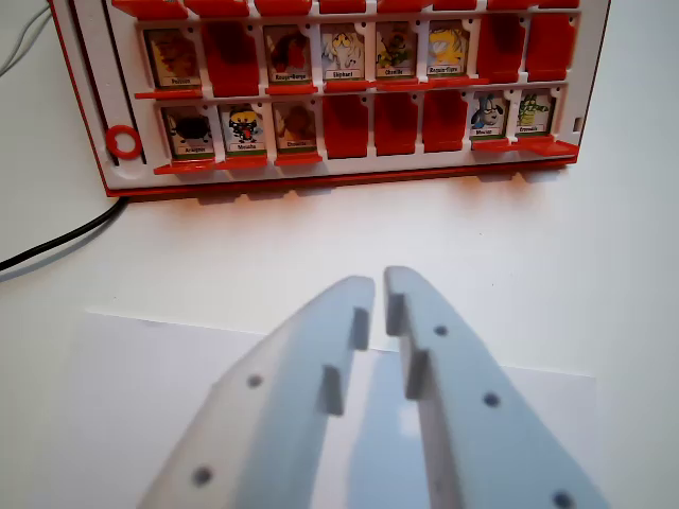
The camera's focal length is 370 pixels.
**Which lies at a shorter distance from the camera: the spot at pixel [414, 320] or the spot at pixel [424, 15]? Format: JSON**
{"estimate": "spot at pixel [414, 320]"}

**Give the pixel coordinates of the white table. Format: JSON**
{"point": [594, 233]}

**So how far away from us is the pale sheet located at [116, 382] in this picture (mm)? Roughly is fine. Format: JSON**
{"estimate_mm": 198}

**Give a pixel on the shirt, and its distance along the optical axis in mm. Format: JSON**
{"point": null, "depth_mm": null}

